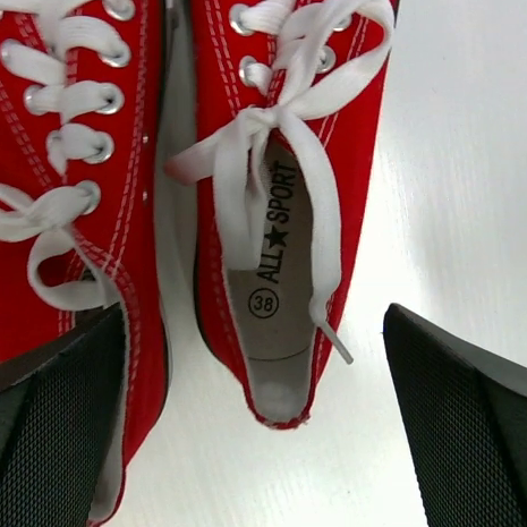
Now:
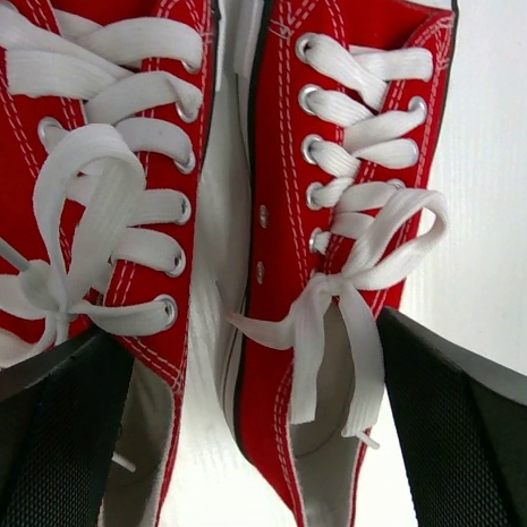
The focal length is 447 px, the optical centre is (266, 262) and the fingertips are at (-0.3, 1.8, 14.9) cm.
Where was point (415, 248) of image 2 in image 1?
[359, 68]
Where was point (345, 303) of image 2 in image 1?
[287, 136]
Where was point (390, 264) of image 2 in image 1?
[331, 85]
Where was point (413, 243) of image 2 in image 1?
[356, 60]
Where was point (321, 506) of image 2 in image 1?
[283, 389]
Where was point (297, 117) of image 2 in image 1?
out of view
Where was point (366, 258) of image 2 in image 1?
[301, 78]
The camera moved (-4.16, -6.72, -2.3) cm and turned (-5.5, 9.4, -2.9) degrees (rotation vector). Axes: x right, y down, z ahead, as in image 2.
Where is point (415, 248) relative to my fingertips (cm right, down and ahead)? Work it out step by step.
In image 1: (359, 68)
Lens distortion: small
Corrected for the turn = (359, 68) rotated by (5.5, -9.4, 2.9) degrees = (298, 23)
Shift in y = 23 − 248 = -225 px
Pixels from centre = 23 − 262 = -239 px
Depth = (focal length × move down − pixels from centre × move ahead) / shift = (447 × (-6.72) − (-239) × (-2.3)) / (-225) = (-3003.84 − 549.7) / (-225) = -3553.54 / (-225) = 15.8 cm
Right of the camera = (x − centre x) × depth / focal length = (415 − 266) × 15.8 / 447 = 5.3 cm
Down from the camera = (y − centre y) × depth / focal length = (248 − 262) × 15.8 / 447 = -0.5 cm
Offset = (right, down, depth) − fingertips = (5.3, -0.5, 15.8) − (-0.3, 1.8, 14.9) = (5.6, -2.3, 0.9) cm
Between the fingers? no
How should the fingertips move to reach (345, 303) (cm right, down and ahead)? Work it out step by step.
In image 1: (287, 136)
Lens distortion: small
Corrected for the turn = (287, 136) rotated by (5.5, -9.4, 2.9) degrees = (221, 87)
Shift in y = 87 − 303 = -216 px
Pixels from centre = 87 − 262 = -175 px
Depth = (focal length × move down − pixels from centre × move ahead) / shift = (447 × (-6.72) − (-175) × (-2.3)) / (-216) = (-3003.84 − 402.5) / (-216) = -3406.34 / (-216) = 15.8 cm
Right of the camera = (x − centre x) × depth / focal length = (345 − 266) × 15.8 / 447 = 2.8 cm
Down from the camera = (y − centre y) × depth / focal length = (303 − 262) × 15.8 / 447 = 1.4 cm
Offset = (right, down, depth) − fingertips = (2.8, 1.4, 15.8) − (-0.3, 1.8, 14.9) = (3.1, -0.4, 0.9) cm
Between the fingers? maybe
